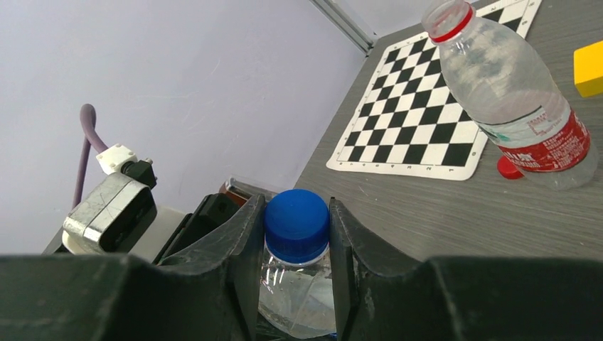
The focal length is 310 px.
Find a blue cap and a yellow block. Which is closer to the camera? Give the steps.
Blue cap: at (296, 213), depth ≈ 13.1 cm
Yellow block: at (587, 55), depth ≈ 32.4 cm
Comparison: 13.1 < 32.4
Closer: blue cap
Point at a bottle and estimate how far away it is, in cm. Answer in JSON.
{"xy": [509, 97], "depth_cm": 22.6}
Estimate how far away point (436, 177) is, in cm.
43.0
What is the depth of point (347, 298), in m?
0.086
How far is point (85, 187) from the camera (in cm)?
63.6
